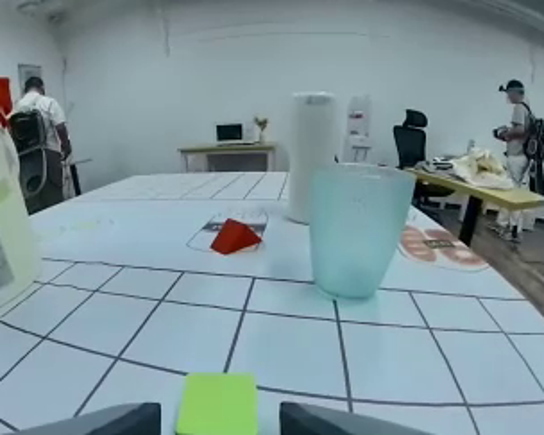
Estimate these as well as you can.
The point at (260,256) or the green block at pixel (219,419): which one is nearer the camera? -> The green block at pixel (219,419).
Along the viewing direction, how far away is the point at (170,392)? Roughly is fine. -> 116 mm.
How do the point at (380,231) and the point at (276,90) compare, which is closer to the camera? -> The point at (380,231).
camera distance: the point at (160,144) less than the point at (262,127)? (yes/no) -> No.
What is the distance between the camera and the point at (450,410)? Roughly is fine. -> 114 mm.
